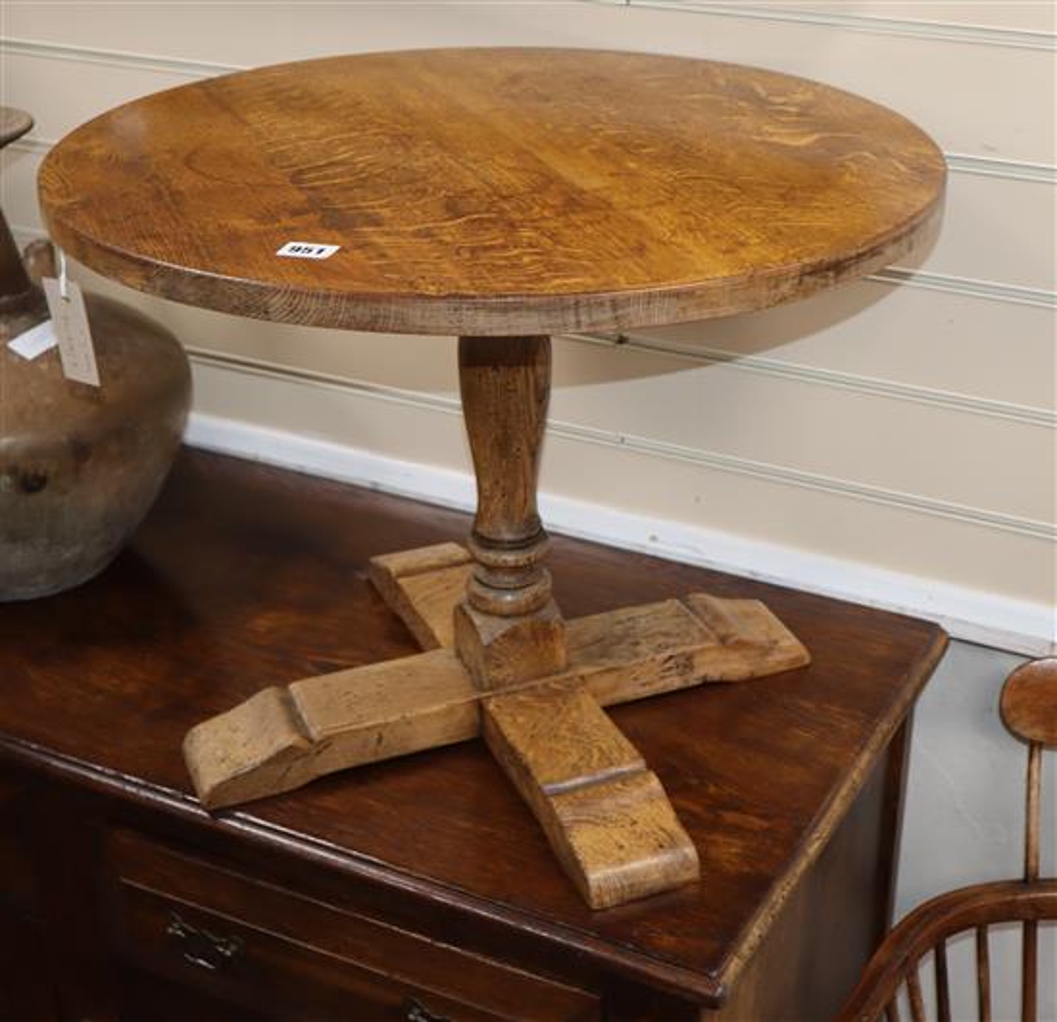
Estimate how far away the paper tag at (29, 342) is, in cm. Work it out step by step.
Edge pixels: (9, 348), (53, 324)
Physical size ≈ 4.8 cm
Apparent size = √((53 - 9)² + (348 - 324)²) = 50 px
Focal length ≈ 1590 px
Distance = focal length · physical size / apparent size = 1590 · 4.8 / 50 = 152.6 cm
